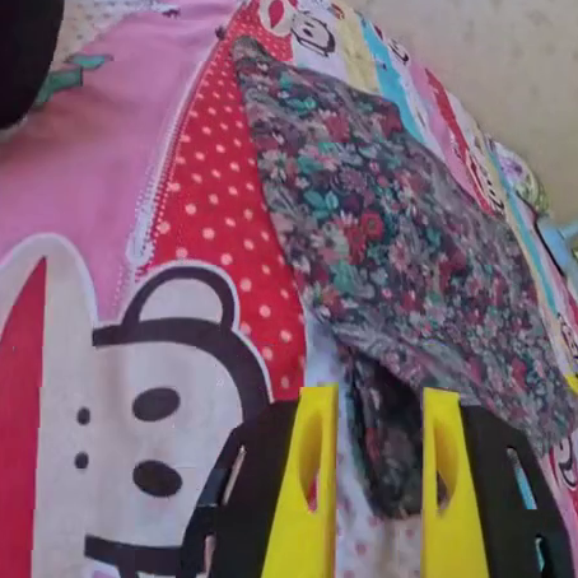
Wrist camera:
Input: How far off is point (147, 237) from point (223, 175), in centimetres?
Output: ~8.3 cm
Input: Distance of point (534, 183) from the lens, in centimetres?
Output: ~124.3 cm
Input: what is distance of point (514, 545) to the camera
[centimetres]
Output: ~5.0 cm
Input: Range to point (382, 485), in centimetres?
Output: ~20.5 cm
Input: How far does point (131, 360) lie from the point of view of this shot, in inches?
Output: ~7.1 in
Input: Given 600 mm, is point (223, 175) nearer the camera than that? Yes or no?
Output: yes
